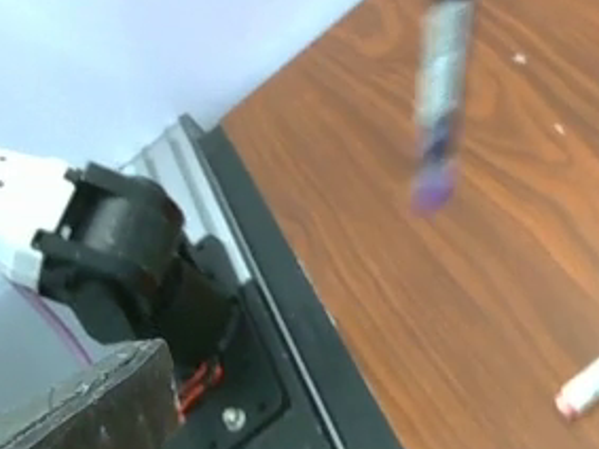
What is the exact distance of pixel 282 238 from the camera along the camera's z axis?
63.4 centimetres

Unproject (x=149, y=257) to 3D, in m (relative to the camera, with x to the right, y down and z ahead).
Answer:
(-0.086, 0.019, 0.502)

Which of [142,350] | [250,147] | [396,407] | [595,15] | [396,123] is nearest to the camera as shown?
[142,350]

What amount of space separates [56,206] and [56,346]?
24.4 centimetres

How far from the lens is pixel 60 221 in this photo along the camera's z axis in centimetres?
49.7

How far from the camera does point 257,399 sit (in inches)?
21.06

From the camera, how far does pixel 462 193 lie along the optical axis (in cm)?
54.6

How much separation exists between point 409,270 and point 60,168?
0.719 feet

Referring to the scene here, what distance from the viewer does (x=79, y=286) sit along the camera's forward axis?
49.9 centimetres

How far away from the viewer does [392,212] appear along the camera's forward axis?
57.5cm

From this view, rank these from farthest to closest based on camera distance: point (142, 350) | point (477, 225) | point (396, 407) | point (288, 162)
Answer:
1. point (288, 162)
2. point (477, 225)
3. point (396, 407)
4. point (142, 350)

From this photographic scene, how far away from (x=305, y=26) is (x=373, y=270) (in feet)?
1.098

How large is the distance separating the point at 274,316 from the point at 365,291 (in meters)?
0.075

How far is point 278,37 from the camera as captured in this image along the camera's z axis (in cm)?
80.4

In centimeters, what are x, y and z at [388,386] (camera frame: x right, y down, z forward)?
(5.3, 9.6, 48.7)

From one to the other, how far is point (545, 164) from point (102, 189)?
27.0 cm

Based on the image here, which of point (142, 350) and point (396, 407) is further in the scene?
point (396, 407)

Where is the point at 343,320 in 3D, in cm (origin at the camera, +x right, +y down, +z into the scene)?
(3.0, 6.3, 54.3)

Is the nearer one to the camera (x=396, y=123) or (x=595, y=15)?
(x=595, y=15)

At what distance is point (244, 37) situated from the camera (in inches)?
31.30

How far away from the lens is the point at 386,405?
48.0 cm

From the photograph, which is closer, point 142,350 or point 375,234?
point 142,350

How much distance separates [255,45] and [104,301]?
378 millimetres
